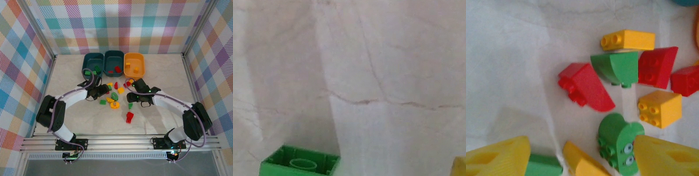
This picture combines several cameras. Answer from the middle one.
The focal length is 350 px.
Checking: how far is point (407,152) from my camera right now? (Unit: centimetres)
Roughly 17.6 cm.
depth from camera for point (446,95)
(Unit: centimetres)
Its depth is about 17.1 cm.
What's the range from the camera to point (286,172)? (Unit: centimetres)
15.0 cm from the camera.
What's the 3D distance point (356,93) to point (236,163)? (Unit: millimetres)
I'd say 75 mm.
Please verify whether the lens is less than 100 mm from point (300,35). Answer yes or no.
no
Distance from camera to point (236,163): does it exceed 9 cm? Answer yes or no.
yes
